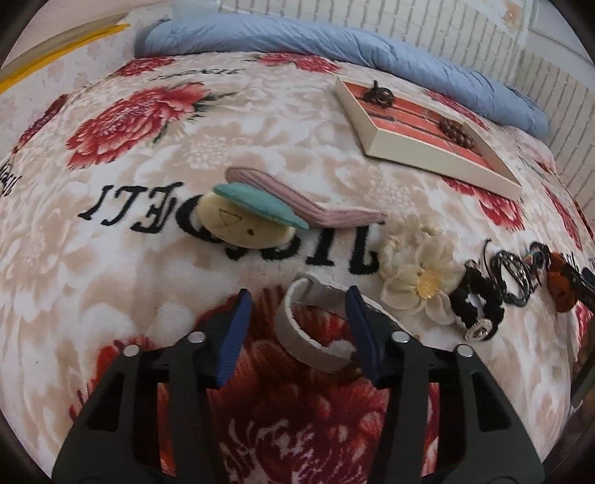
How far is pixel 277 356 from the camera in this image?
0.110m

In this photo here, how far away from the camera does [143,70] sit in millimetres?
472

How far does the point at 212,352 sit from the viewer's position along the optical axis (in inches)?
2.78

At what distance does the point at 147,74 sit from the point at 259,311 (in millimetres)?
733

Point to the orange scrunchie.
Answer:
(561,286)

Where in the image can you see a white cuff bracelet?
(308, 335)

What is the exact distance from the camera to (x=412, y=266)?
0.131 m

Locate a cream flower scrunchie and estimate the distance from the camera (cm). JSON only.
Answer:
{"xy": [420, 275], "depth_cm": 13.1}

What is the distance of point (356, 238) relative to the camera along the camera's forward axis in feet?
0.558

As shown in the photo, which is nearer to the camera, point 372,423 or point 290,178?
point 372,423

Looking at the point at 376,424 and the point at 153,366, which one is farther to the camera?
the point at 376,424

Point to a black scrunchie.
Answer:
(475, 302)

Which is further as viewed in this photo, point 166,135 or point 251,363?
point 166,135

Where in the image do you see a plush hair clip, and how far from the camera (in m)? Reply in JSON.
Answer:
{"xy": [245, 220], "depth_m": 0.116}

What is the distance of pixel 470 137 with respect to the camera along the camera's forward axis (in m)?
0.348

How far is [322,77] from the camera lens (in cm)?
42.4

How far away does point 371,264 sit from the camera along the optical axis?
0.517 feet

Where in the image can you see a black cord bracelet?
(517, 275)

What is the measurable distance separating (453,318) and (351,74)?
0.645 metres

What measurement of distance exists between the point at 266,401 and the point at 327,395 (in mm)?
32

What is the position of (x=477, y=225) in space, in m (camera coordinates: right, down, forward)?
(0.212, -0.013, 0.210)

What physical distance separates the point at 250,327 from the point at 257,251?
0.051m

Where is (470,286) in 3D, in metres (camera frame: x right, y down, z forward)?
(0.147, 0.042, 0.151)
